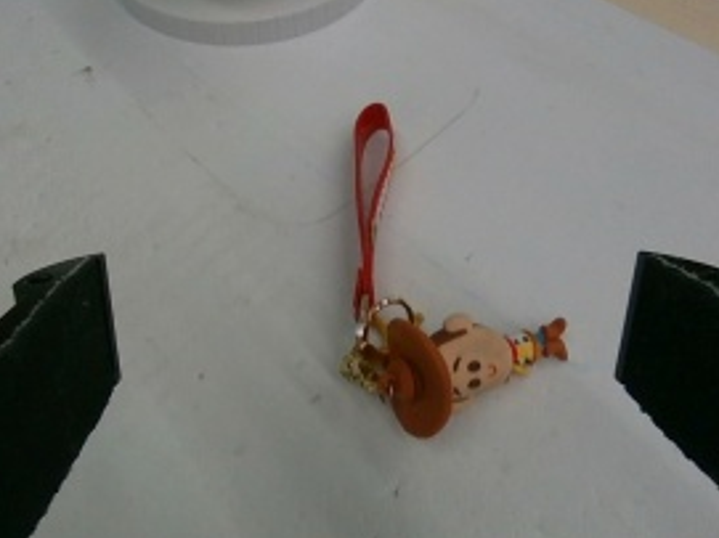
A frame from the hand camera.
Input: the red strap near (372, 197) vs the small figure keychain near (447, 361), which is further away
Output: the red strap
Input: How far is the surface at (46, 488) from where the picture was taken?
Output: approximately 7.1 centimeters
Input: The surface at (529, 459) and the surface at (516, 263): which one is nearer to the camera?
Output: the surface at (529, 459)
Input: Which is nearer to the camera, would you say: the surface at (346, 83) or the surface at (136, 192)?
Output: the surface at (136, 192)
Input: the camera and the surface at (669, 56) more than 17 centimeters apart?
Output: yes
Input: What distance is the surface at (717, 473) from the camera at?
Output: approximately 8.3 centimeters
